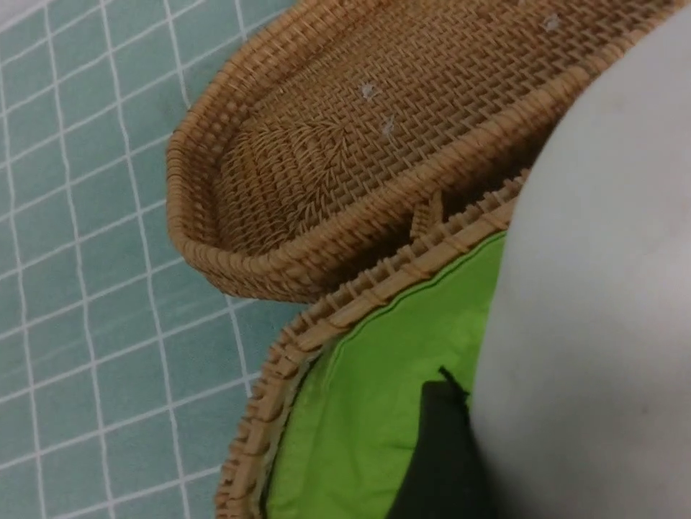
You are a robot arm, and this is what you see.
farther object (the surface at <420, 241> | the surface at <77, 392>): the surface at <77, 392>
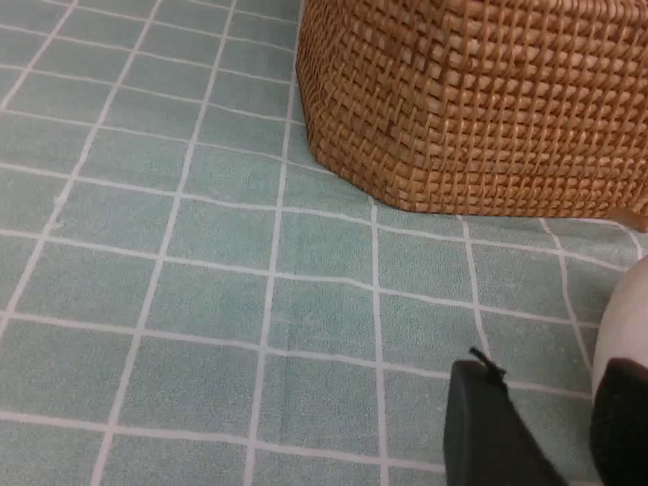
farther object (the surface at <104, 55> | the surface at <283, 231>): the surface at <104, 55>
